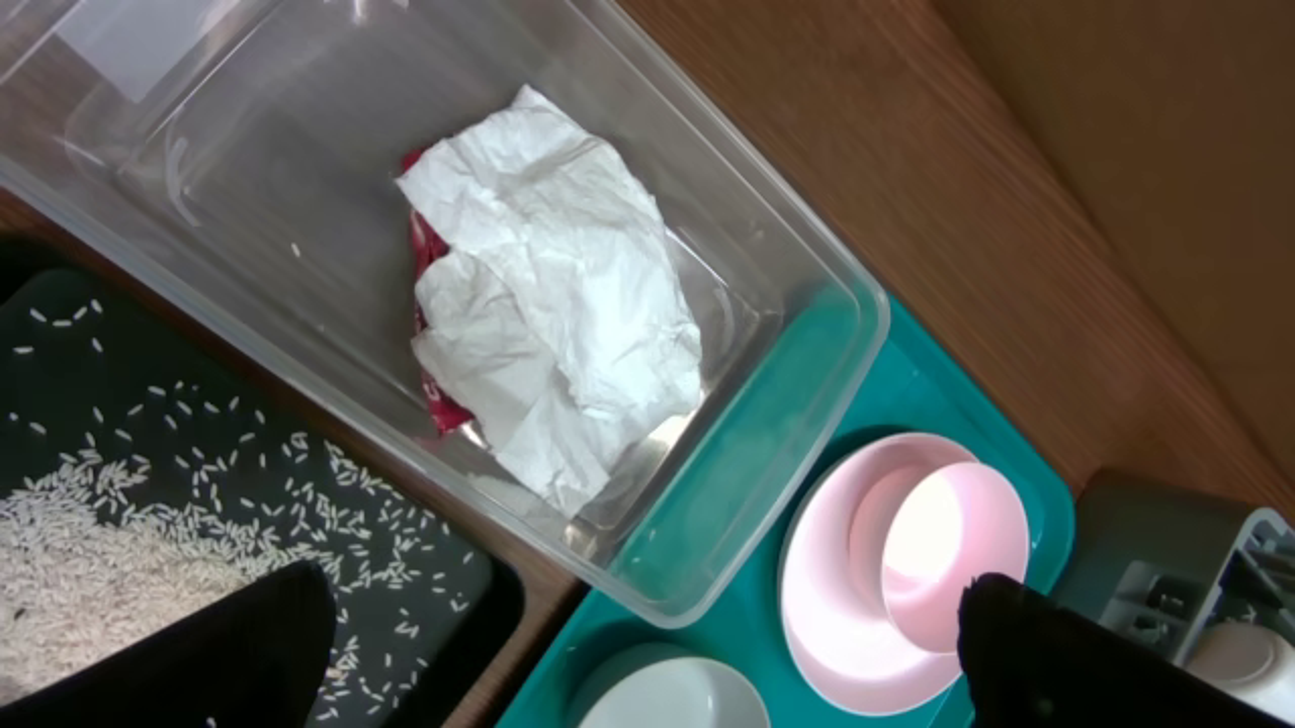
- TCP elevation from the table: 0.26 metres
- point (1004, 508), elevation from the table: 0.03 metres
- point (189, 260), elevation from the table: 0.00 metres
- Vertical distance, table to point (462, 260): 0.06 metres
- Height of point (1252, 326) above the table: 0.06 metres
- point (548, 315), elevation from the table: 0.05 metres
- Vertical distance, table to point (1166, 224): 0.05 metres
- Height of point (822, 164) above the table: 0.00 metres
